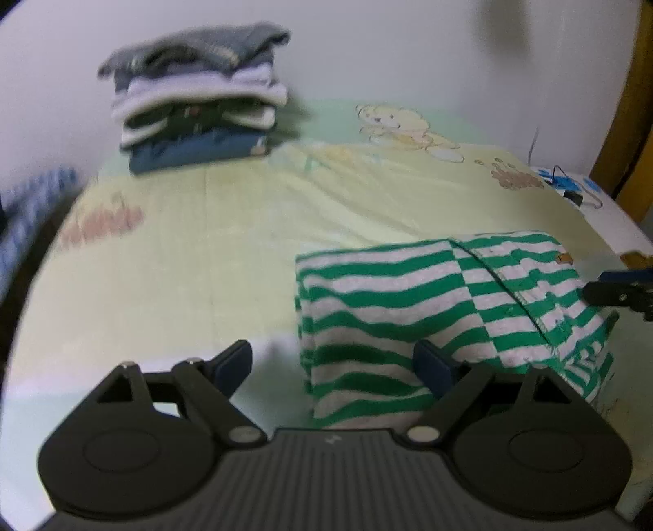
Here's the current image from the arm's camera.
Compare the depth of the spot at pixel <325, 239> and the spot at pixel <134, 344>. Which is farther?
The spot at pixel <325, 239>.
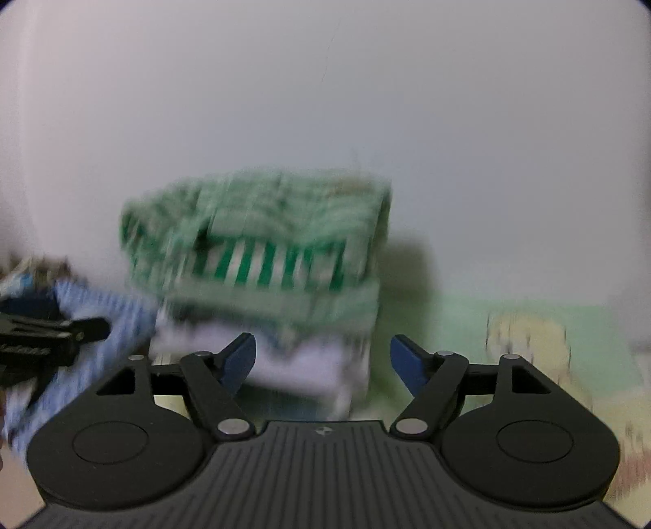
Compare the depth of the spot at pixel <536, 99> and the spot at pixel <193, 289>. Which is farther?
The spot at pixel <536, 99>.
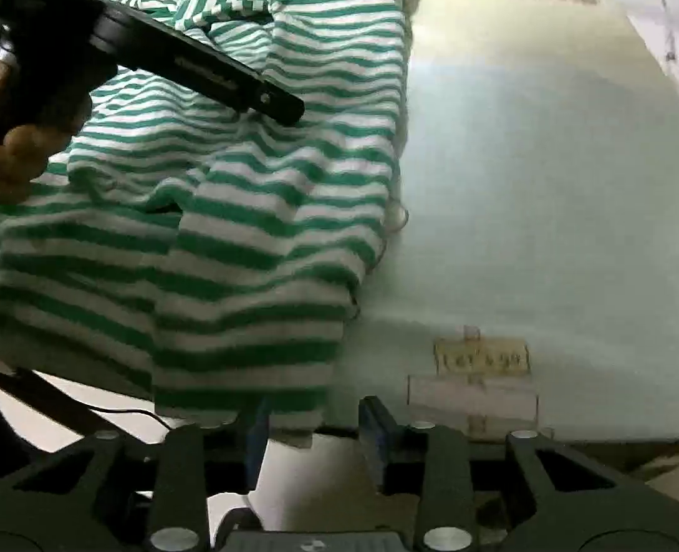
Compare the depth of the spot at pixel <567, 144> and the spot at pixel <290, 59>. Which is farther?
The spot at pixel <290, 59>.
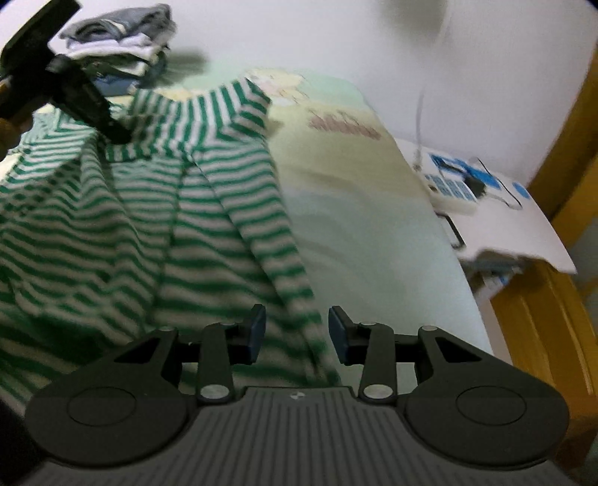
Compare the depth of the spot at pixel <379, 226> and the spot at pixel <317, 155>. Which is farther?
The spot at pixel <317, 155>.
